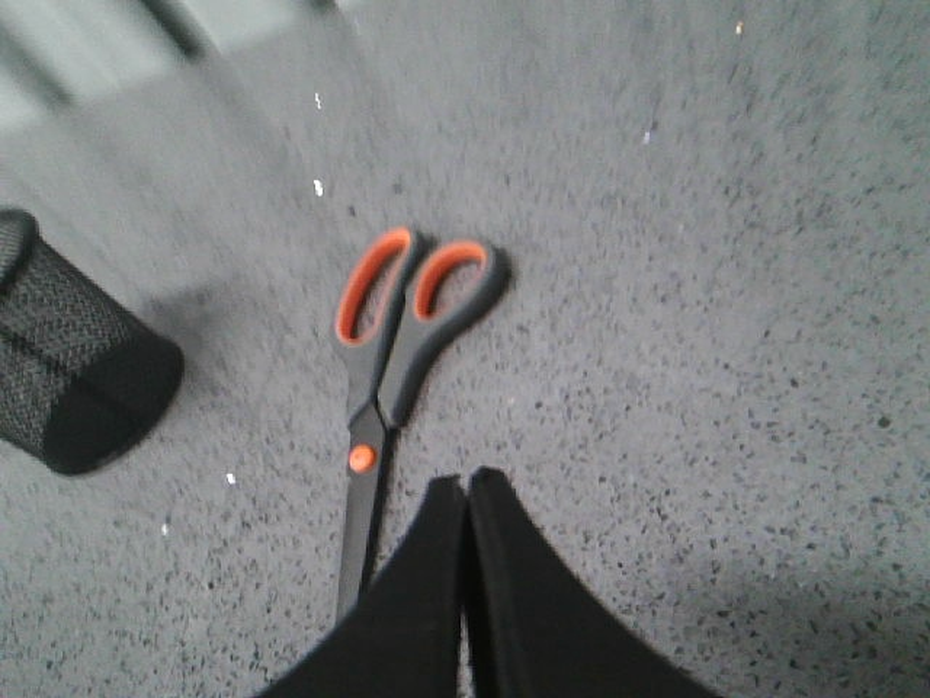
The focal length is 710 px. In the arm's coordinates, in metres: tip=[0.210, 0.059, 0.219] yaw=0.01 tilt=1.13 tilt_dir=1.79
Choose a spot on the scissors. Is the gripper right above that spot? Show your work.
Scissors: pixel (391, 371)
Where the gripper would land: (640, 692)
Offset right in the image ≈ -0.075 m
Offset up in the image ≈ 0.124 m
Image right, in the arm's axes = (cos(yaw), sin(yaw)) = (cos(0.01), sin(0.01)) = (1.000, 0.010)
Image up, in the arm's axes = (-sin(yaw), cos(yaw)) = (-0.010, 1.000)
Move = offset right × image right + offset up × image up = -0.075 × (1.000, 0.010) + 0.124 × (-0.010, 1.000) = (-0.076, 0.123) m
New position = tip + move = (0.210, 0.059) + (-0.076, 0.123) = (0.134, 0.182) m
Length of the move = √((-0.076)² + 0.123²) = 0.145 m
Lined up (within 0.02 m)? 0.145 ≥ 0.02, so no
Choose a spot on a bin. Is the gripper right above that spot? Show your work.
Bin: pixel (66, 365)
Where the gripper would land: (640, 692)
Offset right in the image ≈ -0.216 m
Offset up in the image ≈ 0.147 m
Image right, in the arm's axes = (cos(yaw), sin(yaw)) = (cos(0.01), sin(0.01)) = (1.000, 0.010)
Image up, in the arm's axes = (-sin(yaw), cos(yaw)) = (-0.010, 1.000)
Move = offset right × image right + offset up × image up = -0.216 × (1.000, 0.010) + 0.147 × (-0.010, 1.000) = (-0.217, 0.145) m
New position = tip + move = (0.210, 0.059) + (-0.217, 0.145) = (-0.007, 0.204) m
Length of the move = √((-0.217)² + 0.145²) = 0.261 m
Lined up (within 0.02 m)? 0.261 ≥ 0.02, so no
